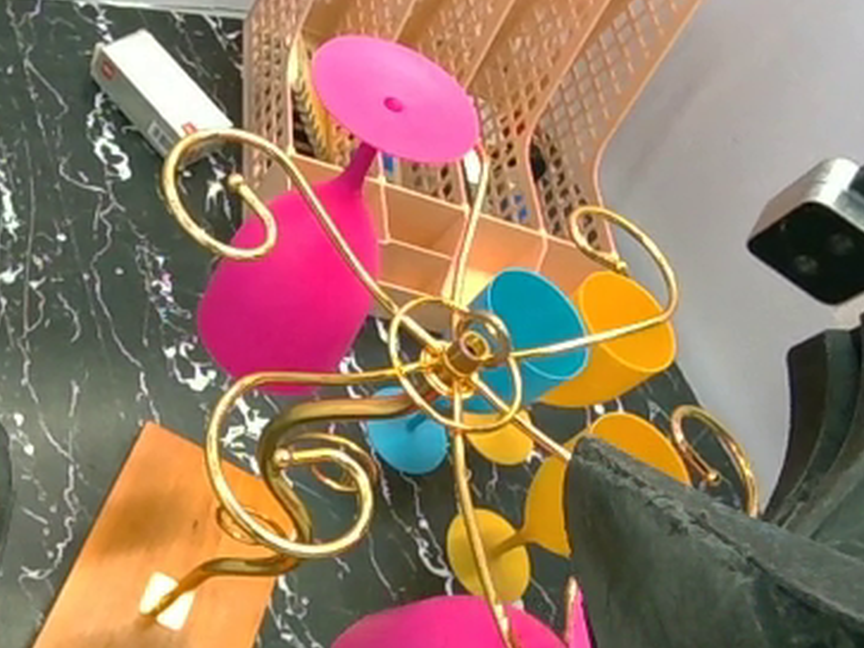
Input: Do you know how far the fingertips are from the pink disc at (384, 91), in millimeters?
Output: 269 millimeters.
